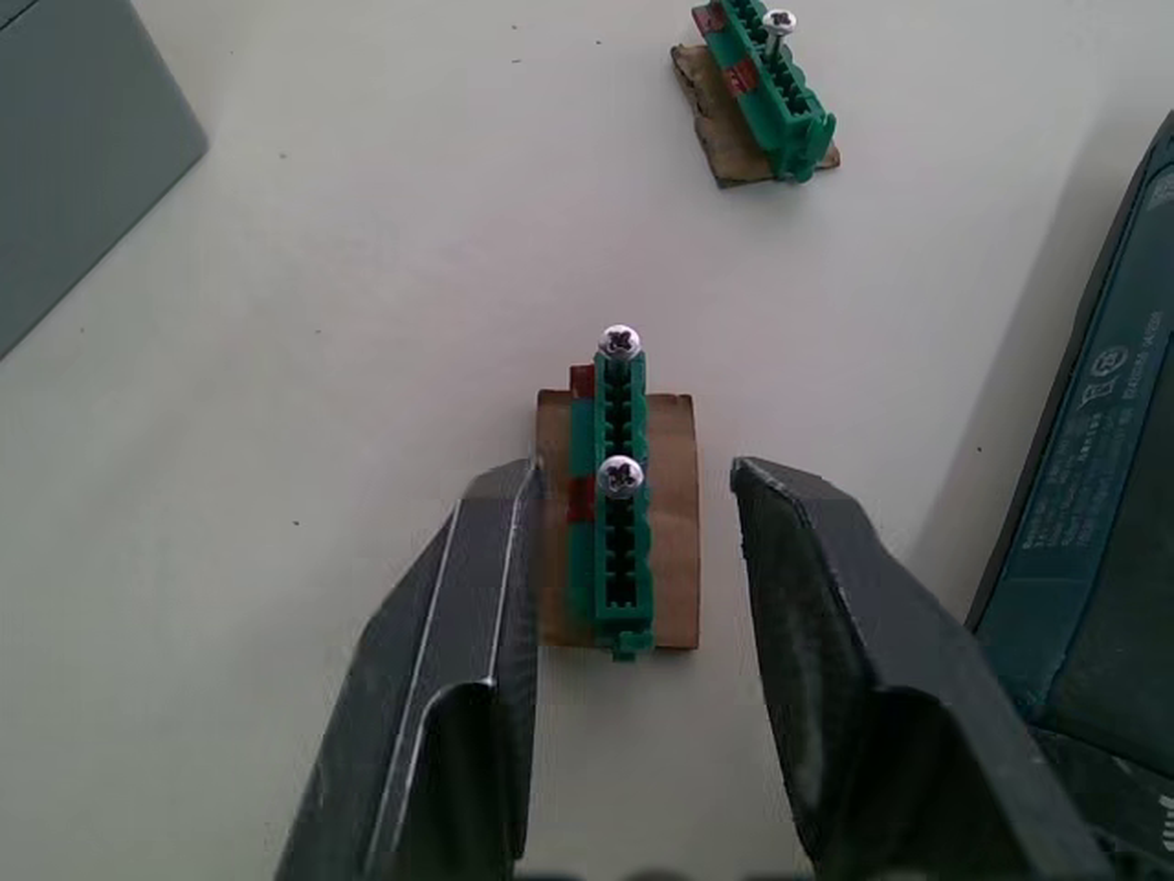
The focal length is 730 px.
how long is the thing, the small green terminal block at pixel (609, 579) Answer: ~47 millimetres
